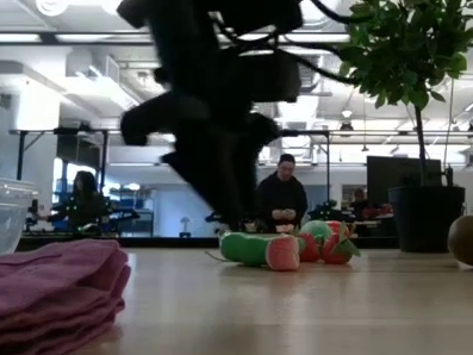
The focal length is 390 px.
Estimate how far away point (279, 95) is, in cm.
32.3
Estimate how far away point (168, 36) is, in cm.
31.4
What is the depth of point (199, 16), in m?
0.32
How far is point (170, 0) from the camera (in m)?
0.31
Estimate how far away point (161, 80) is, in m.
0.33
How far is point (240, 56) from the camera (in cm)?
30.2
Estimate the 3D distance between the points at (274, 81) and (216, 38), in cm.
7.5
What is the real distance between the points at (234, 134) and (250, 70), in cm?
5.1
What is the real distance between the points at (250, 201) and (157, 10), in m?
0.18
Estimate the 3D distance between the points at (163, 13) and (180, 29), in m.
0.02
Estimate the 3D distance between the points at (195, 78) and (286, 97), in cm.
7.5
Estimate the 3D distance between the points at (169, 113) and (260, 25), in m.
0.14
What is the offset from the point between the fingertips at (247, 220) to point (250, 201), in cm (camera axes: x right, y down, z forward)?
0.1, -1.6, 1.5
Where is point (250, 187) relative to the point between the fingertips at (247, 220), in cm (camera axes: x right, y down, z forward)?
0.1, -2.9, 1.6
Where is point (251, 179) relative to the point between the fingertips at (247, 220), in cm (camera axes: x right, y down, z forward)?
0.2, -3.6, 1.7
